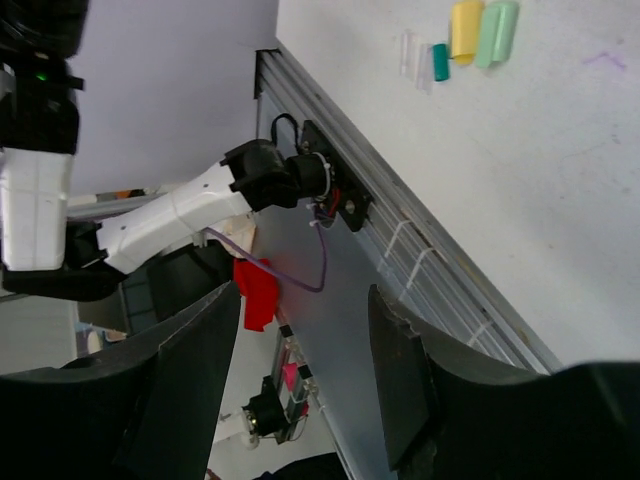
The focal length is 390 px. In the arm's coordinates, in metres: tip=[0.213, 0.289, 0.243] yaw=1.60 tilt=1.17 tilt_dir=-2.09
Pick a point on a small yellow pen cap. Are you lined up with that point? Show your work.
Small yellow pen cap: at (461, 25)
Spot straight below the gripper: (634, 213)
Error right in the image ≈ -0.143 m
Error up in the image ≈ 0.119 m
Image right, in the arm's axes = (cos(yaw), sin(yaw)) = (cos(1.60), sin(1.60)) = (-0.029, 1.000)
Image up, in the arm's axes = (-sin(yaw), cos(yaw)) = (-1.000, -0.029)
Move = error right * image right + error up * image up = -0.143 * (-0.029, 1.000) + 0.119 * (-1.000, -0.029) = (-0.115, -0.146) m
Target = tip + move = (0.213, 0.289) + (-0.115, -0.146) = (0.098, 0.143) m
Length of the move = sqrt((-0.115)^2 + (-0.146)^2) = 0.186 m
Lined up (within 0.02 m)? 0.186 >= 0.02, so no
